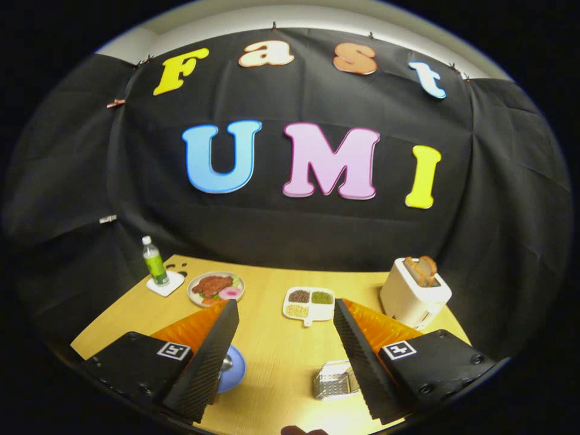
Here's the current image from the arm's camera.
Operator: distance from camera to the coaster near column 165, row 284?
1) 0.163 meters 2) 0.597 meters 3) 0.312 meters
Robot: 2
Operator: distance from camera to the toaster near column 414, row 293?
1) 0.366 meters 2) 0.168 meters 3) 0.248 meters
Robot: 1
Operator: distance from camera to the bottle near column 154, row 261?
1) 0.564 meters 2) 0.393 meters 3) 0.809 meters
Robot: 1
